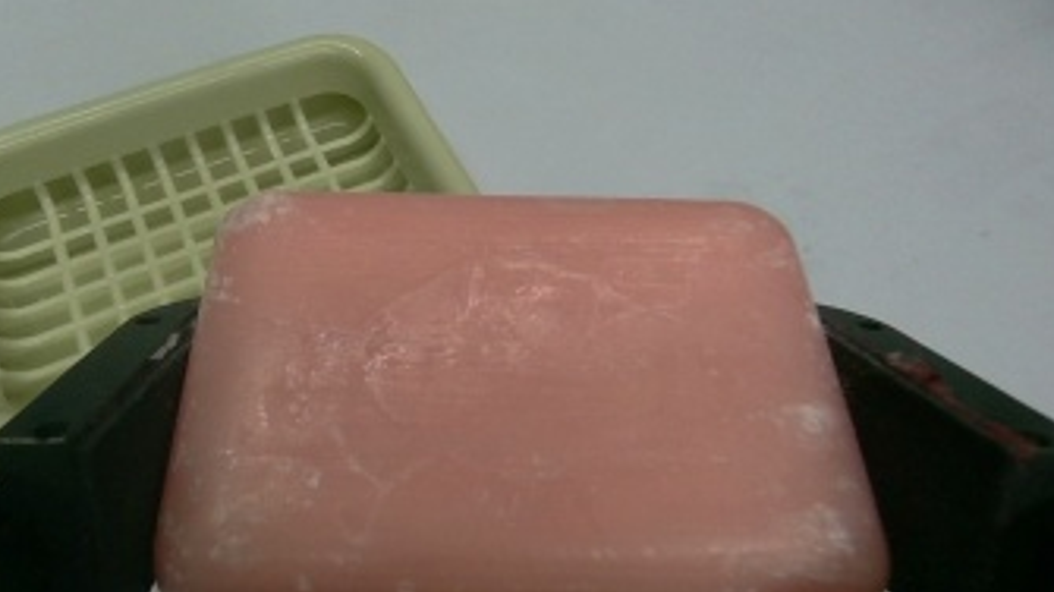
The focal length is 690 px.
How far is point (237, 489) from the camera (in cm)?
6.2
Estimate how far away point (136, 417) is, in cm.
6.7
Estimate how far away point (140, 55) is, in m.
0.224
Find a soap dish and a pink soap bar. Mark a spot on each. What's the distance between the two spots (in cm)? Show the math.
Soap dish: at (58, 215), depth ≈ 17.2 cm
Pink soap bar: at (517, 432), depth ≈ 6.5 cm
Gap across the image ≈ 10.7 cm
Depth gap = 17.2 - 6.5 = 10.7 cm
Distance = √(gap across the image² + depth gap²) = √(10.7² + 10.7²) = 15.1 cm
